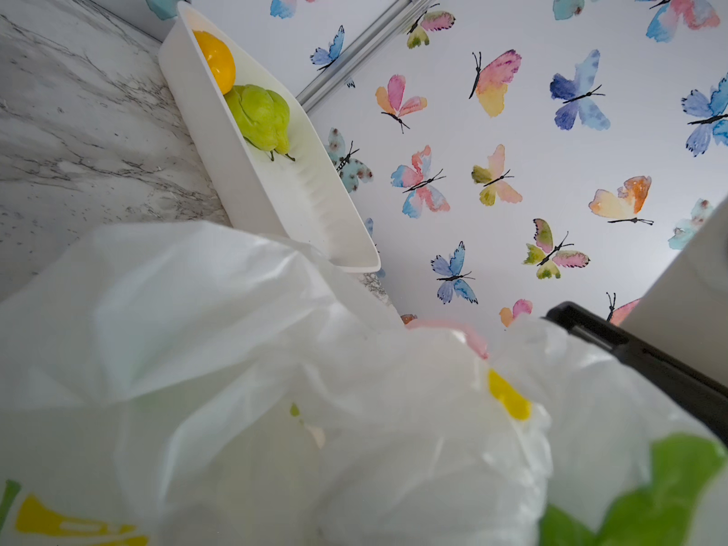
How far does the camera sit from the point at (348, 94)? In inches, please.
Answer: 29.0 inches
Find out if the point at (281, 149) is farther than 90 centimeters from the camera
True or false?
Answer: false
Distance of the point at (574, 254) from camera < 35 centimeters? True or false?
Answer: false
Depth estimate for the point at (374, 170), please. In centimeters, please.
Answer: 74.4 centimeters
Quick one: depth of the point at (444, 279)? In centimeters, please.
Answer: 72.6 centimeters
